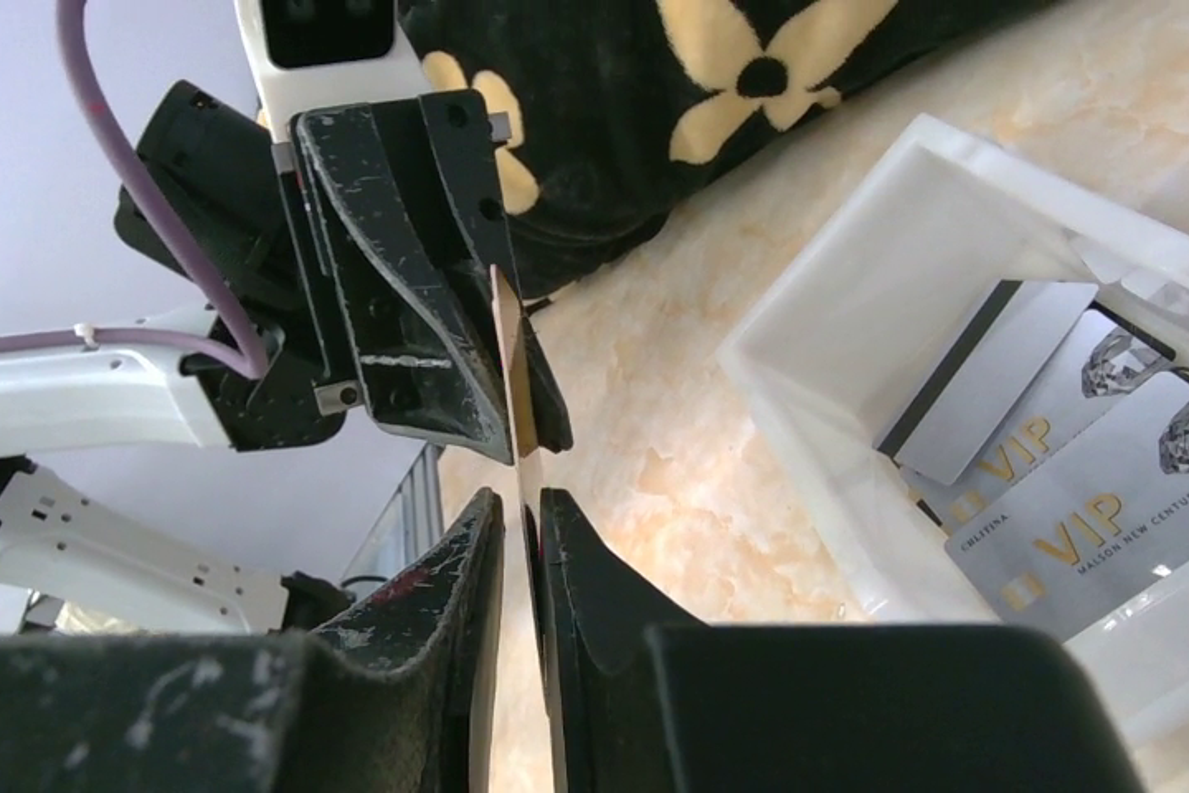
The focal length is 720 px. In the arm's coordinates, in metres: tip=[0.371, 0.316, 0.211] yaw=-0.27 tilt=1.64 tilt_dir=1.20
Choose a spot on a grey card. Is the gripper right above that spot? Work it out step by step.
Grey card: pixel (1128, 503)
Going straight down, the gripper lands at: (1013, 725)
Offset right in the picture: about 0.067 m
Offset up in the picture: about 0.037 m
Picture right, in the arm's axes = (cos(yaw), sin(yaw)) = (cos(-0.27), sin(-0.27)) = (0.964, -0.267)
Picture up, in the arm's axes = (-sin(yaw), cos(yaw)) = (0.267, 0.964)
Move = offset right * picture right + offset up * picture up = 0.067 * (0.964, -0.267) + 0.037 * (0.267, 0.964) = (0.074, 0.018) m
New position = tip + move = (0.371, 0.316) + (0.074, 0.018) = (0.445, 0.334) m
Distance to move = sqrt(0.074^2 + 0.018^2) = 0.076 m
Lined up (within 0.02 m)? 0.076 >= 0.02, so no
